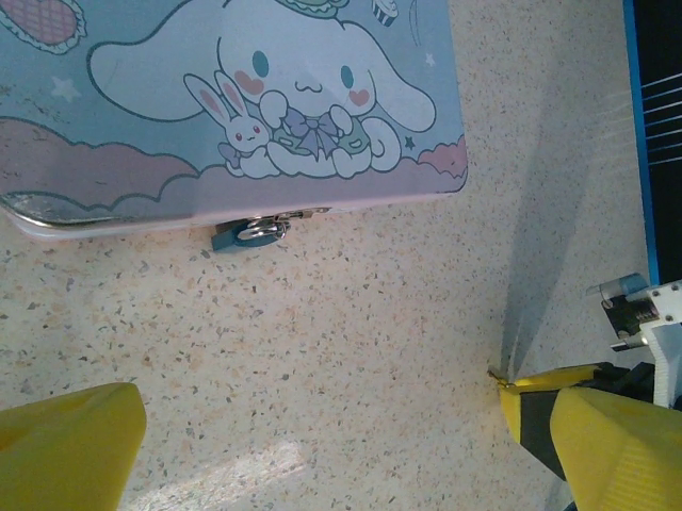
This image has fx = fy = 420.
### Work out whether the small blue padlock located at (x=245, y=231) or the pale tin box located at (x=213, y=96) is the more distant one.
The small blue padlock.

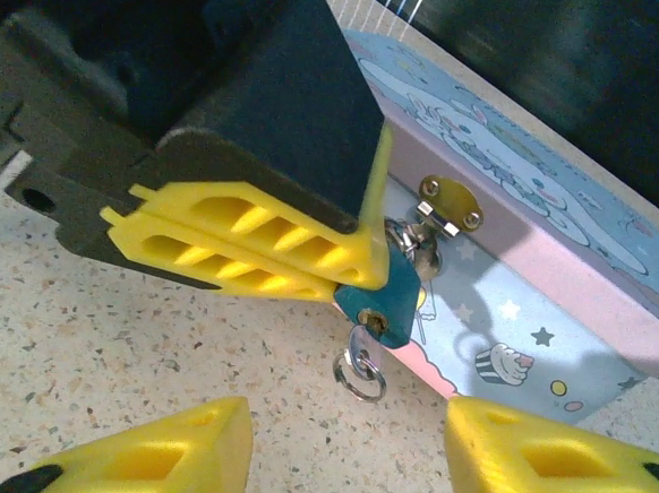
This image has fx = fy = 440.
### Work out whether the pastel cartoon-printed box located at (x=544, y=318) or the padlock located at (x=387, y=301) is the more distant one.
The pastel cartoon-printed box.

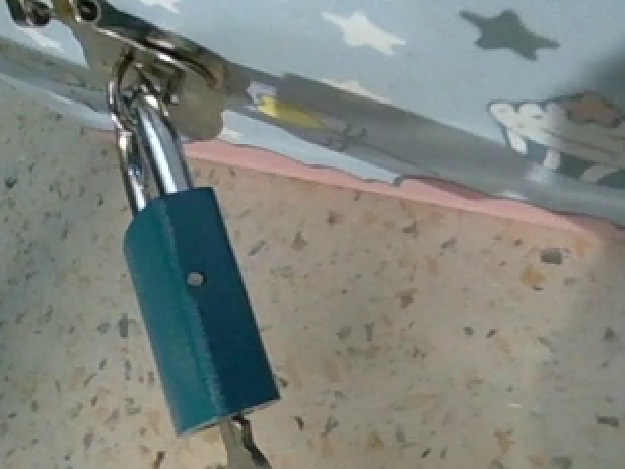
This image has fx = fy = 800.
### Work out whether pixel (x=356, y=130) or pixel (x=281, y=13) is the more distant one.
Pixel (x=356, y=130).

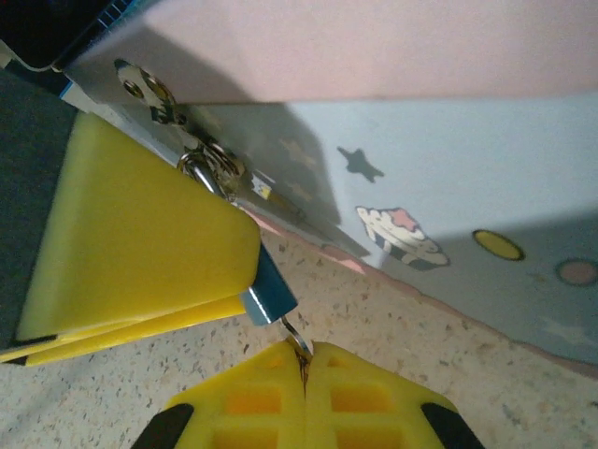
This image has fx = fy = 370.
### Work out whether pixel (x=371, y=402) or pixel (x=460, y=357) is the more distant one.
Pixel (x=460, y=357).

